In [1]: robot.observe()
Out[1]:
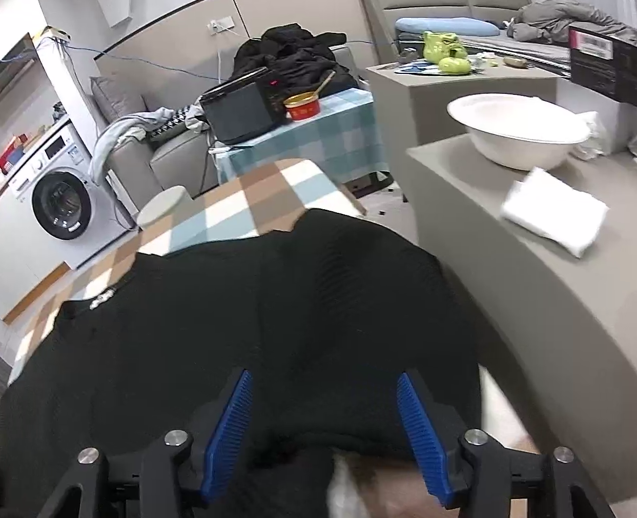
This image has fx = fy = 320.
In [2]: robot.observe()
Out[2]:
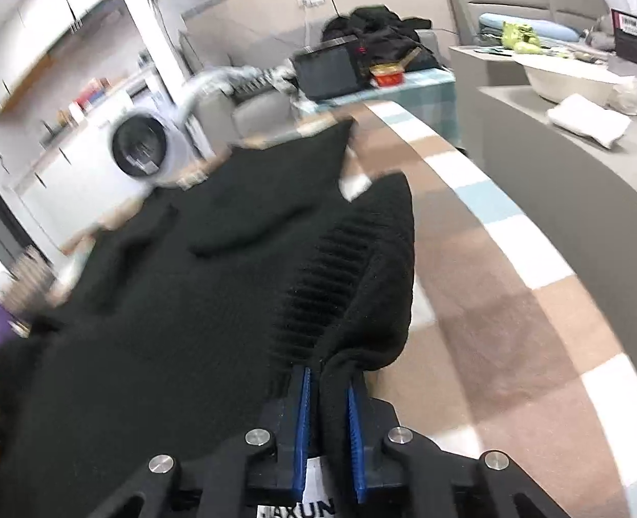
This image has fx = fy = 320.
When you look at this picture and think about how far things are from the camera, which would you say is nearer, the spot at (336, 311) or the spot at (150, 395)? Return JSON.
{"value": "spot at (336, 311)"}

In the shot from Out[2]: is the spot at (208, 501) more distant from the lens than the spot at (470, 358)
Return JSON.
{"value": false}

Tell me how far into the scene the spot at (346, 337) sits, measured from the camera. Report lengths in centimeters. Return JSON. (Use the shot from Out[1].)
{"value_cm": 23.1}

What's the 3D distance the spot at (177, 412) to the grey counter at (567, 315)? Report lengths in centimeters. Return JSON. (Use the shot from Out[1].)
{"value_cm": 31.4}

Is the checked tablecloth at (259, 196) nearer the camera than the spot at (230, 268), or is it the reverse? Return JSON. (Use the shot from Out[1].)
{"value": "spot at (230, 268)"}

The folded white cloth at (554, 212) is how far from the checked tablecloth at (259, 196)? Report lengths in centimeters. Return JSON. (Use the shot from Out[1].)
{"value_cm": 40.2}

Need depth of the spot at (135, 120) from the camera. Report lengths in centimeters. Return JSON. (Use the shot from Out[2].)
{"value_cm": 173.7}

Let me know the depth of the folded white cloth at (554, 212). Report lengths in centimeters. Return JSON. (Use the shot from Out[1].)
{"value_cm": 19.0}

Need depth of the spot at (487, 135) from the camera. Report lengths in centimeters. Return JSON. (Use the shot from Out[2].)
{"value_cm": 35.7}

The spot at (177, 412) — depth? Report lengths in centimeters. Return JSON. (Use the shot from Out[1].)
{"value_cm": 22.3}

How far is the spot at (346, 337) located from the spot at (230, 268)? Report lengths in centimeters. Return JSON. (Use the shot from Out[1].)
{"value_cm": 16.4}

